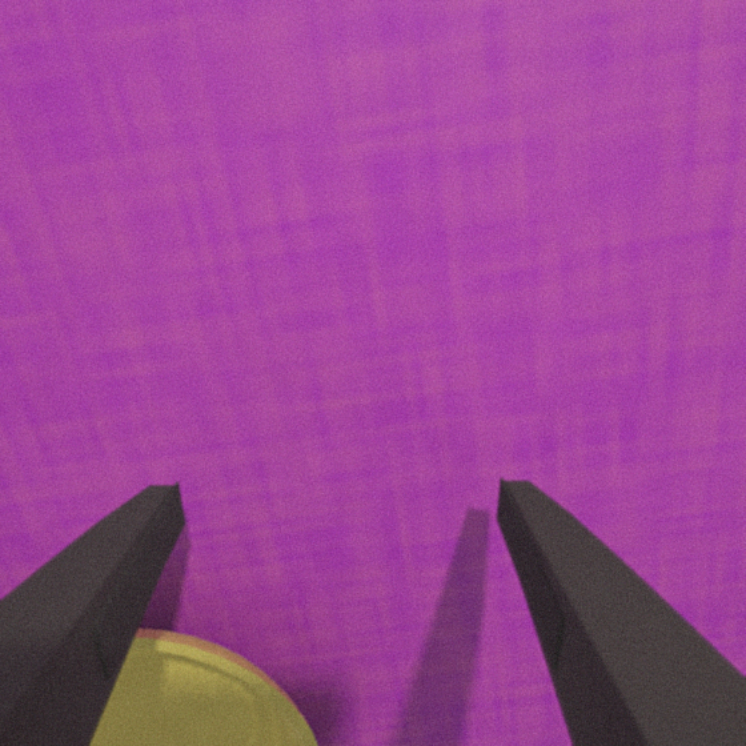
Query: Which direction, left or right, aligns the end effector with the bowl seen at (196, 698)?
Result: Left.
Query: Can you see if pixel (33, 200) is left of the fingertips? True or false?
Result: True.
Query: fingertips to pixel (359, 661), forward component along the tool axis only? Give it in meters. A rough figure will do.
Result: About 0.01 meters.
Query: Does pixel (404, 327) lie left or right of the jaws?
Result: Right.
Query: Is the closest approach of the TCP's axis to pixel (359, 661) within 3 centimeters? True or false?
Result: False.
